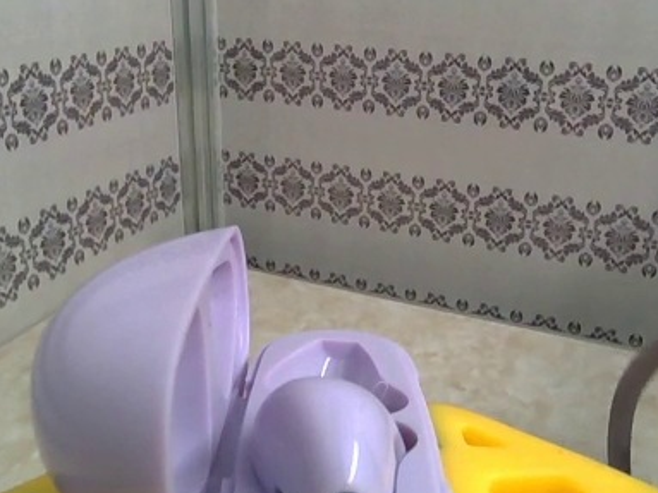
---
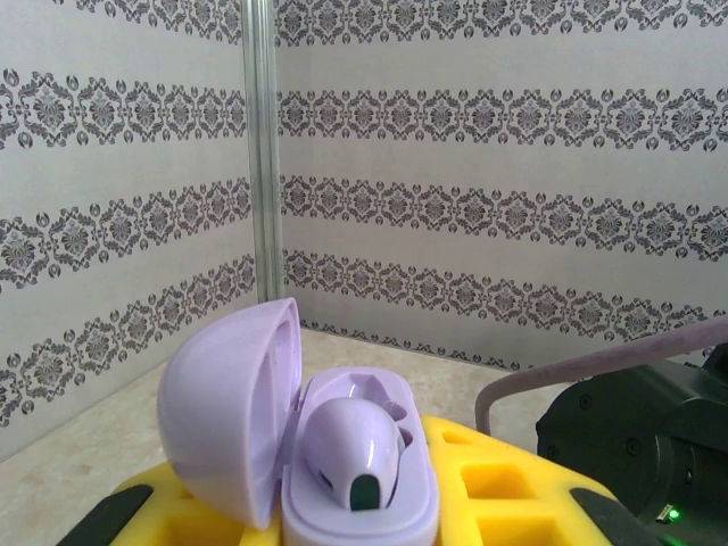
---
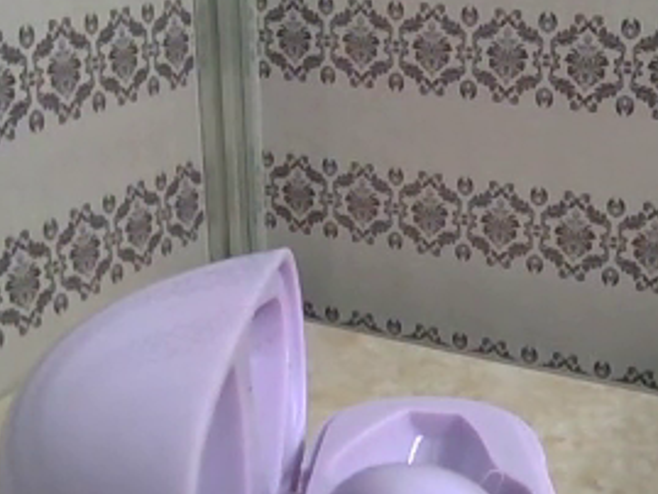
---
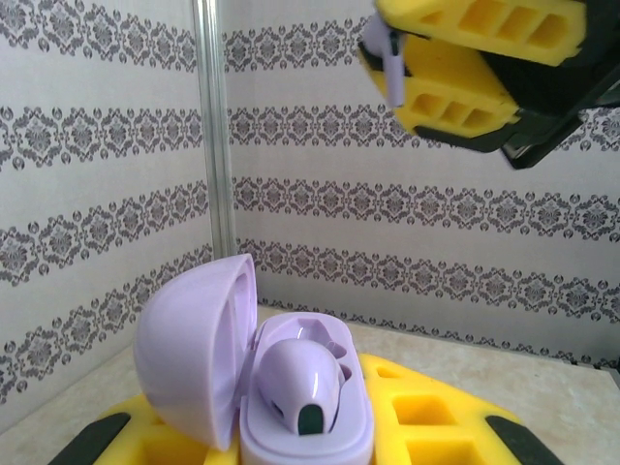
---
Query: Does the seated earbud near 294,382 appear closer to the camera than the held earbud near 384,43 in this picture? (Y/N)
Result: Y
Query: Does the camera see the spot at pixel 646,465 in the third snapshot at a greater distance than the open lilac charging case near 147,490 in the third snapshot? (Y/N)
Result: Y
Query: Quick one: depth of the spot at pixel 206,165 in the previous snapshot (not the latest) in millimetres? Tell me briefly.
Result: 824 mm, roughly.
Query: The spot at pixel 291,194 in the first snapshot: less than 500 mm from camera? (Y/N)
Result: N
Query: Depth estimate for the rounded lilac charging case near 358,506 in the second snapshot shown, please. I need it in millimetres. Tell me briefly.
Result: I'd estimate 61 mm.
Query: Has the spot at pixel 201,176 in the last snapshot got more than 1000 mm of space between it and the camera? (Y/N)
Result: N
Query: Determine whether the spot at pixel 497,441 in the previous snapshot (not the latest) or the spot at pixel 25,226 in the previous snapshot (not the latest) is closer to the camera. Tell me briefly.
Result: Looks like the spot at pixel 497,441 in the previous snapshot (not the latest).
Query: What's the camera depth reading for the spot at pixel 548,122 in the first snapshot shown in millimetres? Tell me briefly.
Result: 642 mm.
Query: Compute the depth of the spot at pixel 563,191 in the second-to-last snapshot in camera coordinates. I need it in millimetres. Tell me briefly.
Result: Somewhere near 706 mm.
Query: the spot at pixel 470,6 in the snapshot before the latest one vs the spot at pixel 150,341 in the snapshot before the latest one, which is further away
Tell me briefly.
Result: The spot at pixel 470,6 in the snapshot before the latest one is farther.
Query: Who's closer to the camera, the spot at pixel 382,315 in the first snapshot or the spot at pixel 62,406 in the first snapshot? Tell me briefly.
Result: The spot at pixel 62,406 in the first snapshot is closest.
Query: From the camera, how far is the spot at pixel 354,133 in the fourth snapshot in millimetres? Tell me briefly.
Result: 664 mm, roughly.
